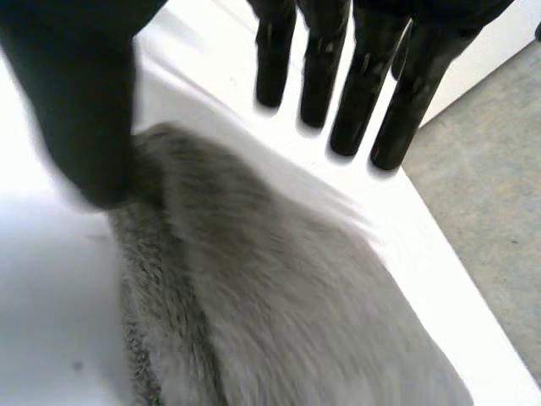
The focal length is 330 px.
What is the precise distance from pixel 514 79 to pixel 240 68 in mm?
649

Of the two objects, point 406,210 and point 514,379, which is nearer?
point 514,379

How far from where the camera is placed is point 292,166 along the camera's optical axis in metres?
0.359

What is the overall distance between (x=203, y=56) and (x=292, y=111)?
0.149 meters

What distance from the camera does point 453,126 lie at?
79.2cm

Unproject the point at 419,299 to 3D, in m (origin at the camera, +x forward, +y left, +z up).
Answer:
(0.383, -0.176, -0.114)

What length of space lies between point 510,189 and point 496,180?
1.32 inches

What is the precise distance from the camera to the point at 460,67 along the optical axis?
727mm

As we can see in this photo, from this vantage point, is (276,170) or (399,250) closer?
(276,170)

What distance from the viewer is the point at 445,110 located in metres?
0.822

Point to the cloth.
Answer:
[280, 295]

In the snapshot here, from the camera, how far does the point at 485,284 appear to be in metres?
0.627

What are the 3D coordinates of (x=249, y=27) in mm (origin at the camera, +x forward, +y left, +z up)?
(571, 31, 298)

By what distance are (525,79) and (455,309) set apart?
22.27 inches

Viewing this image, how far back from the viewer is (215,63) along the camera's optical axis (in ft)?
1.294

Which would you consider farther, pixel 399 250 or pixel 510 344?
pixel 510 344

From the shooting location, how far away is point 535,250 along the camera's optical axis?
58.8 centimetres

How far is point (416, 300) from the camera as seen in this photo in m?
0.371
